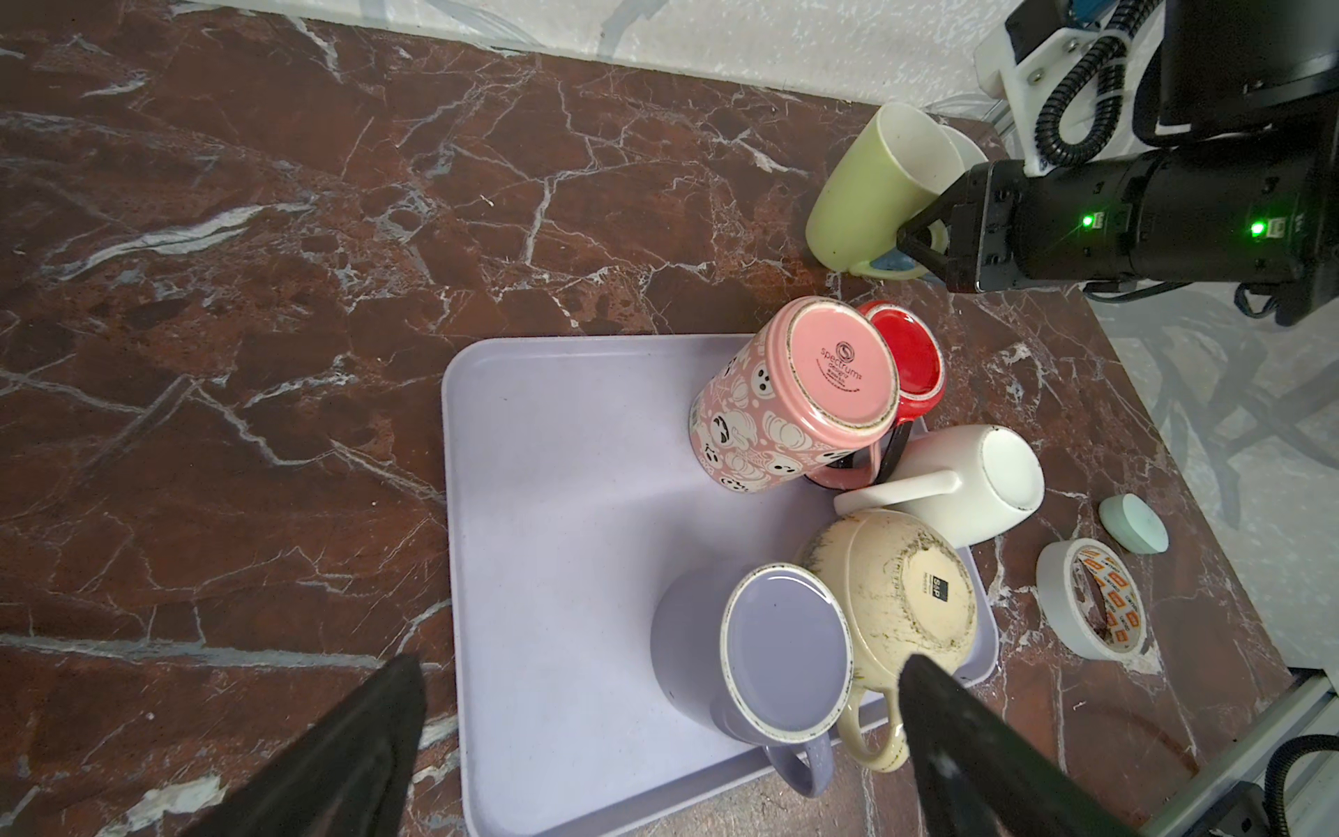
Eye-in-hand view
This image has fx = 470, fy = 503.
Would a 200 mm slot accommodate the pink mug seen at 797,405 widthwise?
Yes.

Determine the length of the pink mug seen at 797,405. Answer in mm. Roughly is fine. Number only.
136

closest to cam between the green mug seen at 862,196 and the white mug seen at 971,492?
white mug

